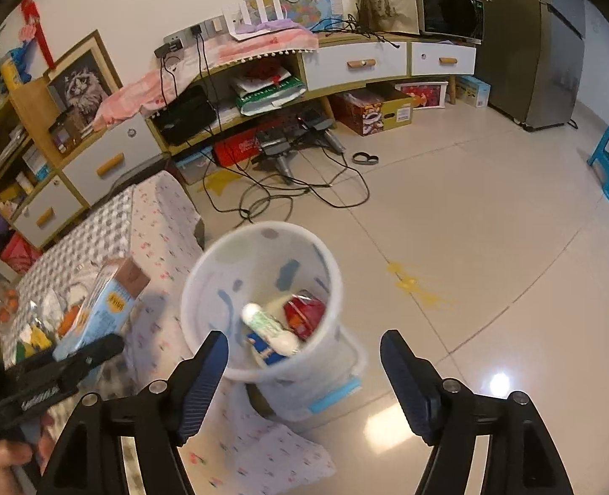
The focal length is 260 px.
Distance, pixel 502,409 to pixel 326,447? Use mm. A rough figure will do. 476 mm
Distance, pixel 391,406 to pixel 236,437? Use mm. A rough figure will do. 344 mm
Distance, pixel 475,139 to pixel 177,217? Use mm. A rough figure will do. 1155 mm
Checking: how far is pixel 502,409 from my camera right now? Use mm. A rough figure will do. 55 mm
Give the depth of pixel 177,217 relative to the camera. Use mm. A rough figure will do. 472 mm
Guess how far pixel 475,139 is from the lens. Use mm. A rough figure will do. 889 mm
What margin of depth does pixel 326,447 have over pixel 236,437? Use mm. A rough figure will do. 183 mm
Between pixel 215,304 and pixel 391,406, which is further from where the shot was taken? pixel 391,406
